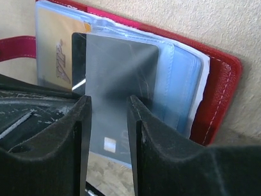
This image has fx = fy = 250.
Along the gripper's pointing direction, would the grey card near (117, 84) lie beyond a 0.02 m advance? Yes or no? No
